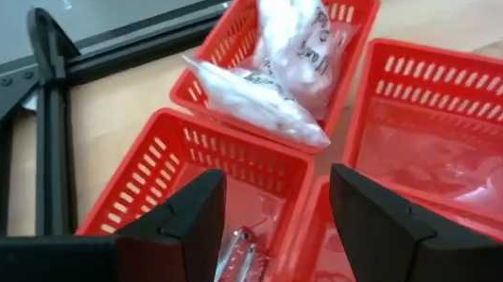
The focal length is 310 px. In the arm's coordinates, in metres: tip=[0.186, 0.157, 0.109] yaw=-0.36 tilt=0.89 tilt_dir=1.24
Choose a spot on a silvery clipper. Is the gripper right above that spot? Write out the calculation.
Silvery clipper: at (245, 265)
Going straight down, the gripper lands at: (270, 236)
Offset right in the picture ≈ -0.018 m
Offset up in the picture ≈ -0.018 m
Picture right, in the arm's axes = (cos(yaw), sin(yaw)) = (cos(-0.36), sin(-0.36)) = (0.936, -0.352)
Picture up, in the arm's axes = (-sin(yaw), cos(yaw)) = (0.352, 0.936)
Move = offset right × picture right + offset up × picture up = -0.018 × (0.936, -0.352) + (-0.018) × (0.352, 0.936) = (-0.023, -0.011) m
Target = tip + move = (0.186, 0.157) + (-0.023, -0.011) = (0.163, 0.146) m
Distance to move = √((-0.023)² + (-0.011)²) = 0.025 m
Lined up (within 0.02 m)? 0.025 ≥ 0.02, so no
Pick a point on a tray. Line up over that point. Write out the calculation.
Tray: at (255, 165)
Going straight down, the gripper lands at: (270, 236)
Offset right in the picture ≈ -0.009 m
Offset up in the picture ≈ 0.041 m
Picture right, in the arm's axes = (cos(yaw), sin(yaw)) = (cos(-0.36), sin(-0.36)) = (0.936, -0.352)
Picture up, in the arm's axes = (-sin(yaw), cos(yaw)) = (0.352, 0.936)
Move = offset right × picture right + offset up × picture up = -0.009 × (0.936, -0.352) + 0.041 × (0.352, 0.936) = (0.006, 0.042) m
Target = tip + move = (0.186, 0.157) + (0.006, 0.042) = (0.192, 0.199) m
Distance to move = √(0.006² + 0.042²) = 0.042 m
Lined up before moving (within 0.02 m)? 0.042 ≥ 0.02, so no
